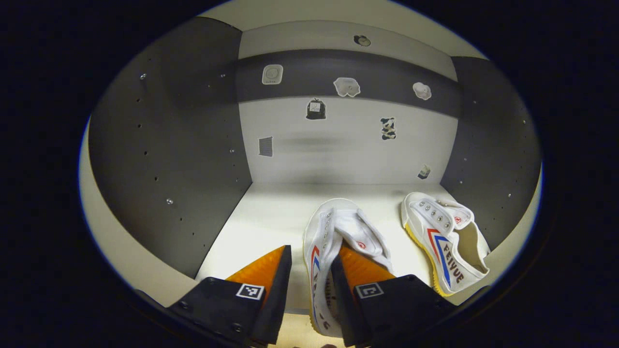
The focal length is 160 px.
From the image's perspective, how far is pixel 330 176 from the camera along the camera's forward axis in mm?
351

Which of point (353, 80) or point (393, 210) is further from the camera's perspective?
point (393, 210)

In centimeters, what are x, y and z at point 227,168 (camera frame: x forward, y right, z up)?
(24.8, -14.6, 1.7)

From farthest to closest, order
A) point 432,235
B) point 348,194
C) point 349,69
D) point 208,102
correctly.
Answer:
point 348,194 → point 349,69 → point 208,102 → point 432,235

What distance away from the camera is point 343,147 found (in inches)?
11.98

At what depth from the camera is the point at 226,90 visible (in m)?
0.204

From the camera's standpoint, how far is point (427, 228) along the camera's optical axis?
15.6 cm

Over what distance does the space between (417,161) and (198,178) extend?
43.6 cm

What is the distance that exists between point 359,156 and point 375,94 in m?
0.152

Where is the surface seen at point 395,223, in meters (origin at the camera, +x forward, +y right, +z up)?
(0.233, 0.154, -0.093)

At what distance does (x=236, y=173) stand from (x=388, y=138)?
32.1 centimetres

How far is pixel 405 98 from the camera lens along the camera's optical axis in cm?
22.3

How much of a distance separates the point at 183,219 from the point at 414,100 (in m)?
0.441

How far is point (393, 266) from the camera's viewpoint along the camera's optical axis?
6.10 inches

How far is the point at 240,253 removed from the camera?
0.609ft

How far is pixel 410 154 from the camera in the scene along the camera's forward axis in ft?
0.978

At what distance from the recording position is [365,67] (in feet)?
0.647

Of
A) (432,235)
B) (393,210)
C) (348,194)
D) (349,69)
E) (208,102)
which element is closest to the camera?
(432,235)

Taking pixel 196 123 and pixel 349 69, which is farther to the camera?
pixel 349 69

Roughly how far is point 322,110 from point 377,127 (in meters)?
0.115

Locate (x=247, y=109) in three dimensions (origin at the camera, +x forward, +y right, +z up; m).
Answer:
(0.263, -0.122, 0.152)

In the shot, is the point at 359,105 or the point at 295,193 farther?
the point at 295,193

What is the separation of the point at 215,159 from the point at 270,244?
172 mm
